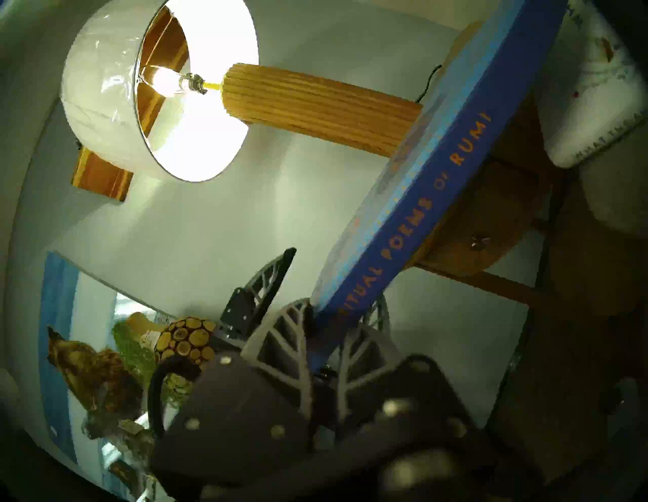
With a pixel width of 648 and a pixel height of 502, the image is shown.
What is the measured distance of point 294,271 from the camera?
2.675 ft

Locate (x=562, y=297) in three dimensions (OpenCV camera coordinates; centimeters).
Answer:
(53.7, 11.5, 45.1)

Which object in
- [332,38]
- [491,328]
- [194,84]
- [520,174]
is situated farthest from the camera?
[332,38]

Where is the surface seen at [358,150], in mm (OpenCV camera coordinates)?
(131, -330, 836)

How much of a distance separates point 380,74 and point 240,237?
2.629 ft

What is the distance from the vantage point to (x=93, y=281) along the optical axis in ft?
2.79

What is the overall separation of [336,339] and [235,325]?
0.369 feet

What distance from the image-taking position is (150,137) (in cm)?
89.5

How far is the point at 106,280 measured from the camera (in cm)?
85.6

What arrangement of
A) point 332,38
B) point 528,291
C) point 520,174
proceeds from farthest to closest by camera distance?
point 332,38
point 528,291
point 520,174

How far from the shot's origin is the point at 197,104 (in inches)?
28.99

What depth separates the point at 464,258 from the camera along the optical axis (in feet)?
1.17

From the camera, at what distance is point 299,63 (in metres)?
0.90

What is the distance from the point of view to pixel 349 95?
0.44 meters

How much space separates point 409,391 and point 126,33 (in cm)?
56.3

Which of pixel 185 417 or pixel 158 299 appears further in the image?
pixel 158 299

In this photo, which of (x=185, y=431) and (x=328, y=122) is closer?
(x=185, y=431)

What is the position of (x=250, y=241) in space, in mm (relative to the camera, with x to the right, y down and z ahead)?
(-236, -14, 830)

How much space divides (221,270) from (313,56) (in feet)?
2.92

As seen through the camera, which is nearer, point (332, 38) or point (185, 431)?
point (185, 431)

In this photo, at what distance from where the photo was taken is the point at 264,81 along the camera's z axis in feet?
1.48

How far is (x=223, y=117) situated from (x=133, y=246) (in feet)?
1.91

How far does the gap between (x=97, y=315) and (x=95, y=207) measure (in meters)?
0.44
